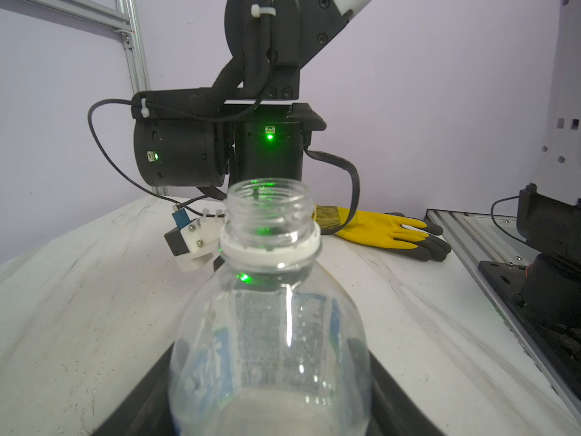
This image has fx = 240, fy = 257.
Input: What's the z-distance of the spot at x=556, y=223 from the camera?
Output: Around 25 cm.
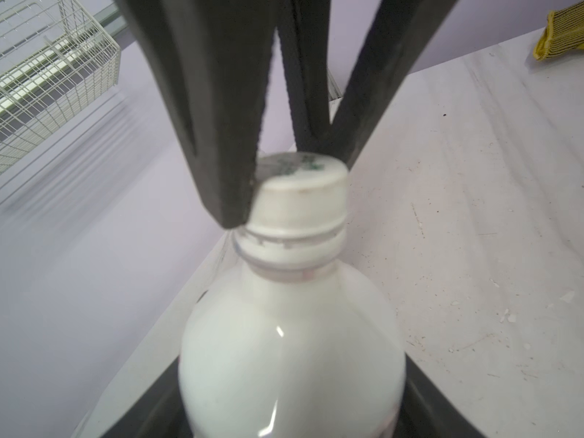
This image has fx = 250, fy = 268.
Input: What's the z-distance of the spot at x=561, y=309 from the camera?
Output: Around 17 cm.
